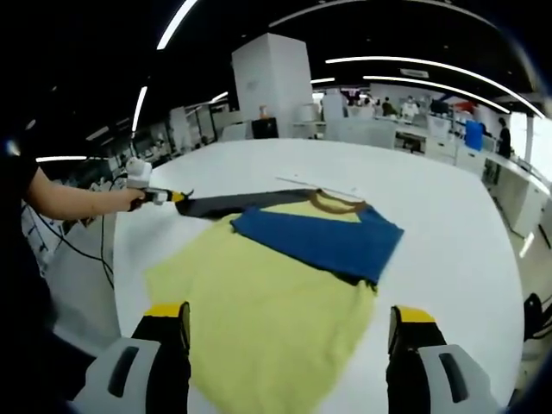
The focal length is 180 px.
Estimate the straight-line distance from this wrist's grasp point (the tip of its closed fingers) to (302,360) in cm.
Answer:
9.7

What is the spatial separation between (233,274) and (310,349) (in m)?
0.164

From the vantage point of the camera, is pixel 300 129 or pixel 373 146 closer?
pixel 373 146

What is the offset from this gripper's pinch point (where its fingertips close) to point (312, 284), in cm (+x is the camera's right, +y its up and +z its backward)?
(2.6, -3.1, -11.3)

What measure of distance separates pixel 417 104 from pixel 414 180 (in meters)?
6.084

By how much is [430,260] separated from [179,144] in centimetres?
627.1

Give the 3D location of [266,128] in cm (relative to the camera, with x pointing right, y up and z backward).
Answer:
(-31.6, 149.4, -264.3)

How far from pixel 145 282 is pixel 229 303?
199 millimetres

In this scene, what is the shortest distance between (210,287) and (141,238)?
1.083 ft

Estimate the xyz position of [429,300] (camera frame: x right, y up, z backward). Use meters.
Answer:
(0.196, -0.108, -0.175)

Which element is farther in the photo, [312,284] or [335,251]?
[335,251]

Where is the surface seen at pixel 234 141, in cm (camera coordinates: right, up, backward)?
(-51.2, 79.0, -164.2)

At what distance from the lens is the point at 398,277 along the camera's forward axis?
0.222 metres

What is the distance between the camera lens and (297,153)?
84.1cm

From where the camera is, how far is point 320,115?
236.2 cm

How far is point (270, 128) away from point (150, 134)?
4179mm

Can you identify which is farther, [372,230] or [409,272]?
[372,230]

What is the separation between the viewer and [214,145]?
1.719 metres

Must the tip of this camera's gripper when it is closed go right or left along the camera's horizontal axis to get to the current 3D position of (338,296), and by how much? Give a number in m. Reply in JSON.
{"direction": "right", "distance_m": 0.057}

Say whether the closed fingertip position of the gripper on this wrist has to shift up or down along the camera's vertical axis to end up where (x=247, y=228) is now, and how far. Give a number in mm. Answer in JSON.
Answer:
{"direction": "up", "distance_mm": 41}

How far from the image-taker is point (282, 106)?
252.7 cm

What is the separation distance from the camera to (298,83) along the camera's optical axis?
257.4 cm

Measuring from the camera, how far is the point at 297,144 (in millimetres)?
1041

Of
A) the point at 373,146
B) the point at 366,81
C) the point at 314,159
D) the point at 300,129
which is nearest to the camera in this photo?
the point at 314,159

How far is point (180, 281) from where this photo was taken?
265 mm

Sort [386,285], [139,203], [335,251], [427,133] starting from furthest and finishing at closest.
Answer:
[427,133] → [139,203] → [335,251] → [386,285]

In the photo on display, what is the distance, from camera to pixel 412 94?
3.808 m
